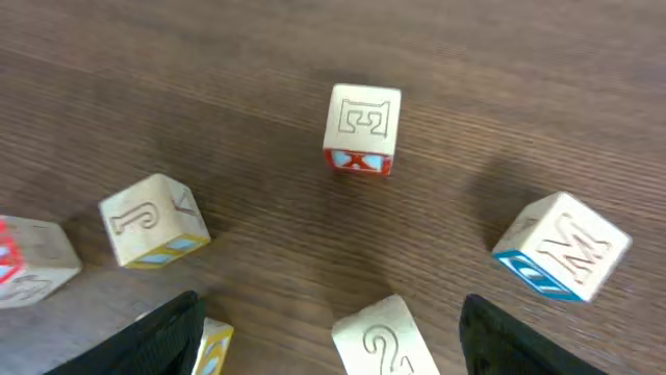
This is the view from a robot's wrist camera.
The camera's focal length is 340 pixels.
Prompt: The arm nudges the faintly marked block located at (x=151, y=215) directly toward the pale block located at (x=40, y=264). In which image direction does the faintly marked block located at (x=151, y=215) move, right or left? Format: JSON
Response: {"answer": "left"}

Prompt: The gripper is over the pale block located at (x=40, y=264) and must go to the faintly marked block located at (x=151, y=215). Which way across the image should it move, left or right? Format: JSON
Response: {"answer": "right"}

Prompt: Panning which way, left or right, would carry the cube located at (x=560, y=248) out of view before it ever reaches the centre? Format: JSON
Response: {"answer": "left"}

